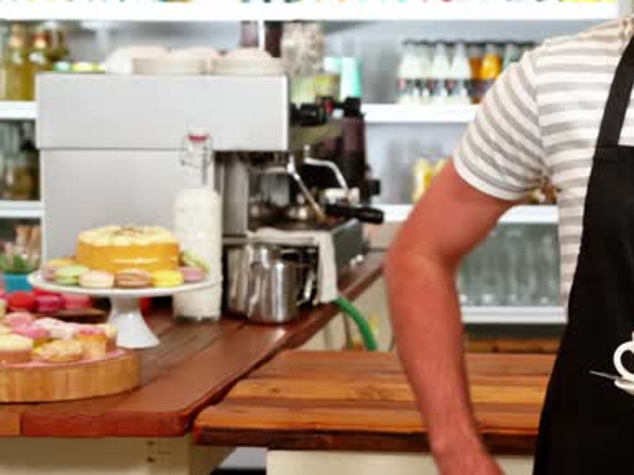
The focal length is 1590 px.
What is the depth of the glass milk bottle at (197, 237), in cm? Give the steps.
Edges: (197, 131), (197, 320)
True size ≈ 40.0 cm
Size in pixels = 320 − 131 = 189 px
Distance = focal length × true size / size in pixels = 1590 × 40.0 / 189 = 336.5 cm
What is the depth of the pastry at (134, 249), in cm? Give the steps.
Edges: (75, 250), (180, 250)
True size ≈ 20.6 cm
Size in pixels = 180 − 75 = 105 px
Distance = focal length × true size / size in pixels = 1590 × 20.6 / 105 = 311.9 cm
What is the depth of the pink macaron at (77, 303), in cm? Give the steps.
Edges: (63, 302), (92, 302)
True size ≈ 5.9 cm
Size in pixels = 92 − 63 = 29 px
Distance = focal length × true size / size in pixels = 1590 × 5.9 / 29 = 323.5 cm
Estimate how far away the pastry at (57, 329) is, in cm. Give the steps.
Edges: (33, 323), (75, 333)
True size ≈ 7.0 cm
Size in pixels = √((75 − 33)² + (333 − 323)²) = 43 px
Distance = focal length × true size / size in pixels = 1590 × 7.0 / 43 = 258.8 cm
